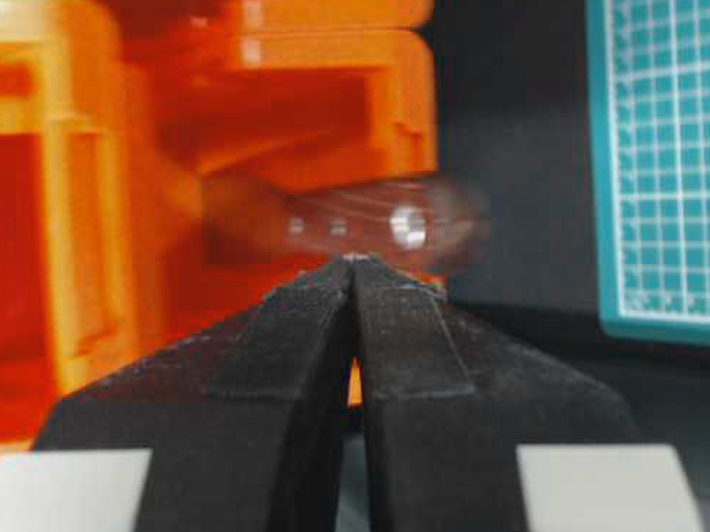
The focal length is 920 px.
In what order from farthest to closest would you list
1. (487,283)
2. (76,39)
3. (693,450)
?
(487,283), (693,450), (76,39)

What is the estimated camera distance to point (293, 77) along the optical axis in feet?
0.943

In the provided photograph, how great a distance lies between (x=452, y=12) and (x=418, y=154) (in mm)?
207

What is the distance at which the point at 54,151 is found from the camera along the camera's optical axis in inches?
8.31

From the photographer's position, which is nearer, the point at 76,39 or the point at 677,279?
the point at 76,39

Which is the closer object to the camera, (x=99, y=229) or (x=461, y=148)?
(x=99, y=229)

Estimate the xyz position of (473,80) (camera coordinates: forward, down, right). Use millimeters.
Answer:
(458, -93, 59)

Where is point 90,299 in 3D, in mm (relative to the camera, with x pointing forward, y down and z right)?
(222, 8, -63)

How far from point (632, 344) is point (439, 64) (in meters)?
0.174

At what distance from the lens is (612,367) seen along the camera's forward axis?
1.309ft

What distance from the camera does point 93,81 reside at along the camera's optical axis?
0.216 m

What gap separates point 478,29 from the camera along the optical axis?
451 mm

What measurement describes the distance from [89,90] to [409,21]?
0.106 m

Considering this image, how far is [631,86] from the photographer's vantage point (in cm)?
38.8

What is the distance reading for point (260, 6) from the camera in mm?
267

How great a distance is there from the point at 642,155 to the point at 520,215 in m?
0.073

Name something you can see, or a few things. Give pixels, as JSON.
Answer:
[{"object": "scraper", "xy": [357, 223]}]

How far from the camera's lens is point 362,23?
0.273m
